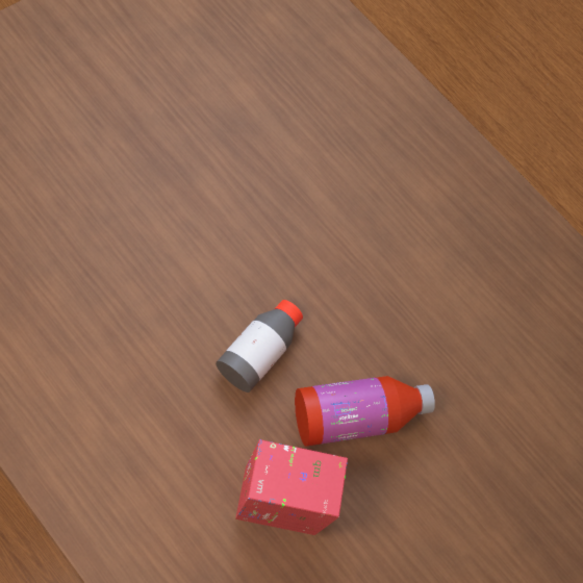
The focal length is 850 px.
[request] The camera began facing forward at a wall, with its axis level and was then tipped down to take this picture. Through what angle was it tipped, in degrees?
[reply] About 65°
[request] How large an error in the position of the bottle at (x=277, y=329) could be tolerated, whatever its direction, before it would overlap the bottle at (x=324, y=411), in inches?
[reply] About 1.4in
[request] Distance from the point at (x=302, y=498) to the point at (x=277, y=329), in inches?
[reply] About 7.9in
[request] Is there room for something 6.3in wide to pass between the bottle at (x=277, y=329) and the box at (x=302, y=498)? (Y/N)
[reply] N
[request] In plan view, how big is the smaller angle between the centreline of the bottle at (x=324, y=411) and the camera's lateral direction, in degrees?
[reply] About 11°
